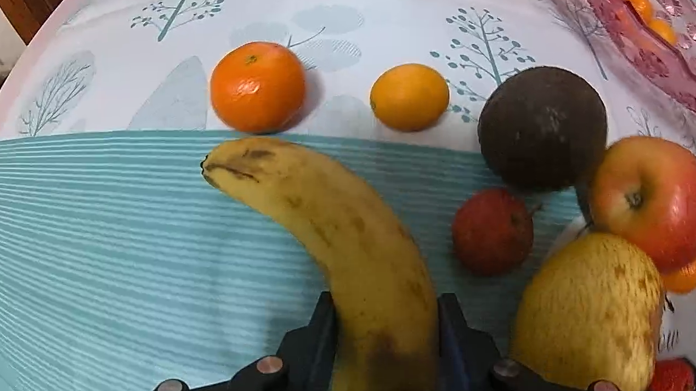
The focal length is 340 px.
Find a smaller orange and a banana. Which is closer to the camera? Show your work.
Smaller orange: pixel (410, 95), depth ≈ 13.8 cm
Banana: pixel (371, 261), depth ≈ 10.2 cm
Compare the depths: 10.2 < 13.8
Closer to the camera: banana
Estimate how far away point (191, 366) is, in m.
0.114
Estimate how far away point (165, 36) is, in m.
0.170
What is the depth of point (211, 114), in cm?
15.3
